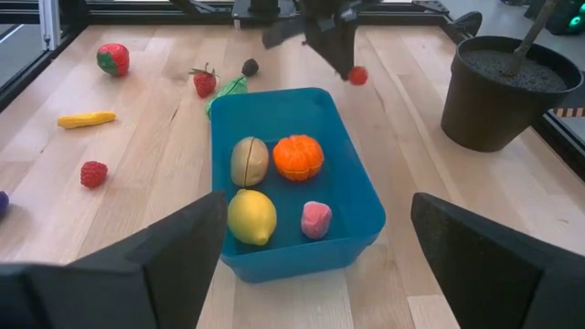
Input: Is the tupperware seen at (361,196) located at a straight-line distance of at most 20 centimetres from the gripper's fingertips? (Y/N)
Output: Y.
Input: Can you tell me whether the gripper should move up or down in the image to get closer to the tomato seen at (357,75)?
Output: Up.
Input: can you tell me if the lemon seen at (251,217) is down or up from the tomato seen at (357,75) in the picture?
Output: Down.
Input: To avoid the tomato seen at (357,75), does the gripper go right or left?
Output: Left.
Input: quick one: does the tupperware seen at (361,196) move right or left to get to the lemon seen at (251,217)?
Output: Left.
Input: If a person carried the tomato seen at (357,75) to the lemon seen at (251,217), would they be moving it farther from the camera or closer to the camera?
Output: Closer.
